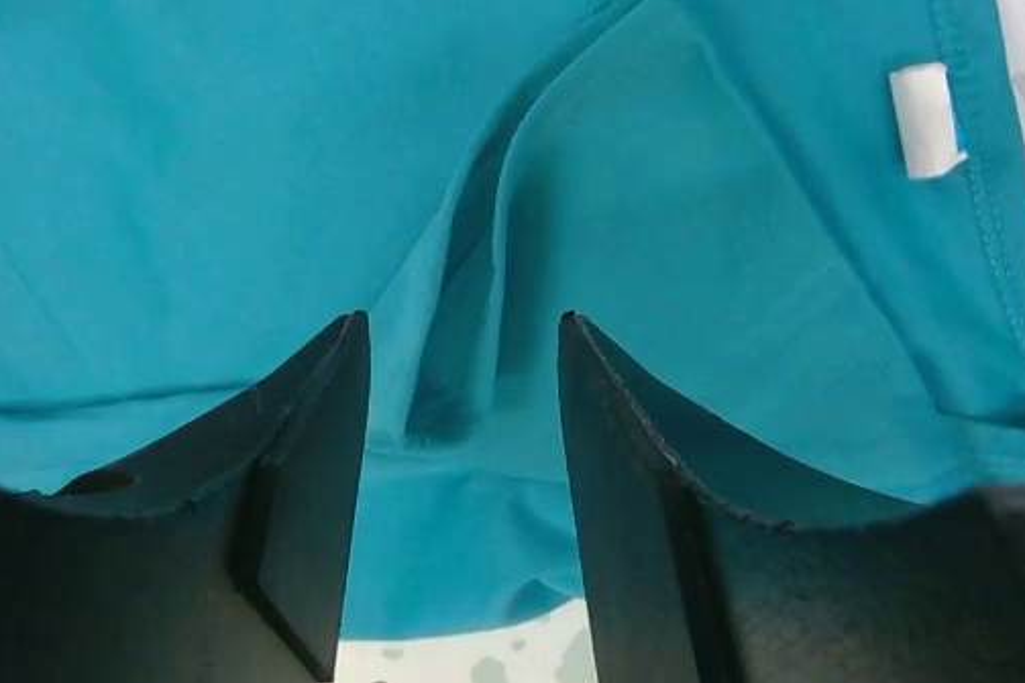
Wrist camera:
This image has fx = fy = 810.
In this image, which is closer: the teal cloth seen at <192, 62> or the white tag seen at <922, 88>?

the white tag

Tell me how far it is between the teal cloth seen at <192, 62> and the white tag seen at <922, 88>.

roughly 19.1 cm

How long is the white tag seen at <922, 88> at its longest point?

roughly 2.7 cm

